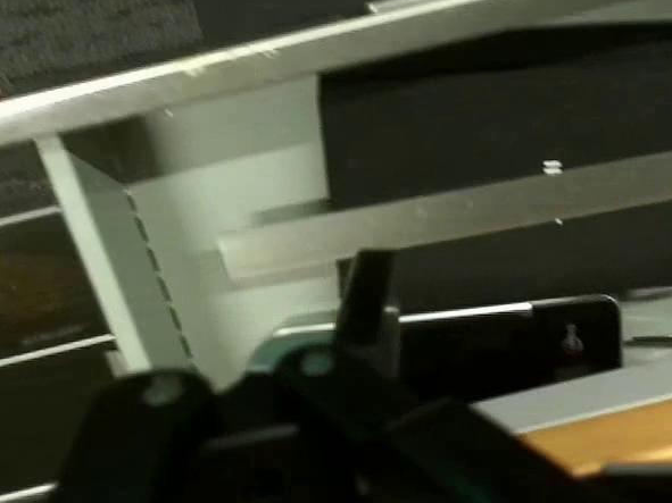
the depth at the spot at pixel 258,2 (centimetres)? ~128.3 cm
Find the distance between the metal strip seen at 450,219 and the camera. [centimetres] ~46.4 cm
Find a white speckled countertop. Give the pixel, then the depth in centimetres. White speckled countertop not visible
